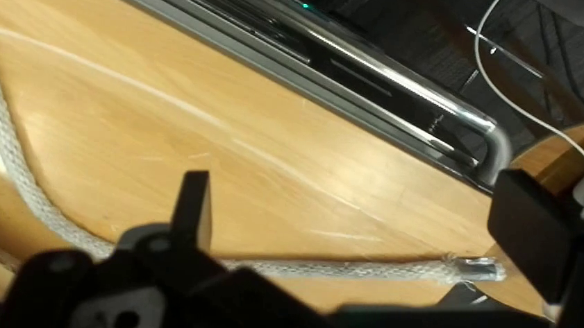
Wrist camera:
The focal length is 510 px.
Q1. Where along the depth axis is point 570,54, counting from the camera?
Options: 1.520 meters | 0.832 meters
A1. 1.520 meters

Q2. how far is point 371,262 from point 570,54 in real life
Options: 1.287 meters | 3.331 meters | 2.070 meters | 0.800 meters
A2. 1.287 meters

Q3. Guess how far point 127,90 is from the lens.
Options: 0.805 meters | 0.424 meters | 1.530 meters | 0.223 meters
A3. 0.424 meters

Q4. From where the camera stands, is point 352,82 or point 46,107 closer?
Options: point 46,107 | point 352,82
A4. point 46,107

Q5. Which is the more faraway one, point 371,262 or point 111,104?
Options: point 111,104 | point 371,262
A5. point 371,262

Q6. Is the camera more than 1 meter away from point 314,63?
Options: No | Yes
A6. No

